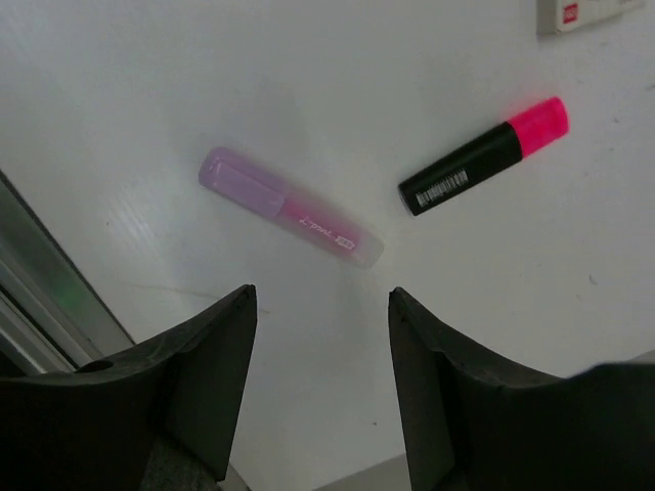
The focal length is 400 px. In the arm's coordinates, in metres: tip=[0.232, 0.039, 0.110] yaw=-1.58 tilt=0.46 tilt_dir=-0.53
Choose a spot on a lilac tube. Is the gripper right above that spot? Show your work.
Lilac tube: pixel (289, 207)
Going straight down, the gripper lands at: (287, 203)
Error right in the picture: about 0.001 m
Error up in the picture: about -0.002 m
Picture right, in the arm's axes = (cos(yaw), sin(yaw)) = (cos(-1.58), sin(-1.58)) = (-0.009, -1.000)
Picture up, in the arm's axes = (-sin(yaw), cos(yaw)) = (1.000, -0.009)
Move = error right * picture right + error up * picture up = 0.001 * (-0.009, -1.000) + (-0.002) * (1.000, -0.009) = (-0.002, -0.001) m
Goal = tip + move = (0.232, 0.039) + (-0.002, -0.001) = (0.230, 0.038) m
Length of the move = sqrt((-0.002)^2 + (-0.001)^2) = 0.002 m
Lined up (within 0.02 m)? 0.002 < 0.02, so yes
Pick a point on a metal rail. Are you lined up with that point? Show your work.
Metal rail: pixel (41, 296)
Going straight down, the gripper lands at: (287, 203)
Error right in the picture: about -0.146 m
Error up in the picture: about -0.047 m
Picture right, in the arm's axes = (cos(yaw), sin(yaw)) = (cos(-1.58), sin(-1.58)) = (-0.009, -1.000)
Picture up, in the arm's axes = (-sin(yaw), cos(yaw)) = (1.000, -0.009)
Move = error right * picture right + error up * picture up = -0.146 * (-0.009, -1.000) + (-0.047) * (1.000, -0.009) = (-0.046, 0.146) m
Goal = tip + move = (0.232, 0.039) + (-0.046, 0.146) = (0.186, 0.185) m
Length of the move = sqrt((-0.046)^2 + 0.146^2) = 0.153 m
Lined up (within 0.02 m)? 0.153 >= 0.02, so no
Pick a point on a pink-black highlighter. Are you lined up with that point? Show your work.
Pink-black highlighter: pixel (483, 157)
Going straight down, the gripper lands at: (287, 203)
Error right in the picture: about 0.115 m
Error up in the picture: about 0.023 m
Picture right, in the arm's axes = (cos(yaw), sin(yaw)) = (cos(-1.58), sin(-1.58)) = (-0.009, -1.000)
Picture up, in the arm's axes = (-sin(yaw), cos(yaw)) = (1.000, -0.009)
Move = error right * picture right + error up * picture up = 0.115 * (-0.009, -1.000) + 0.023 * (1.000, -0.009) = (0.022, -0.115) m
Goal = tip + move = (0.232, 0.039) + (0.022, -0.115) = (0.254, -0.076) m
Length of the move = sqrt(0.022^2 + (-0.115)^2) = 0.117 m
Lined up (within 0.02 m)? 0.117 >= 0.02, so no
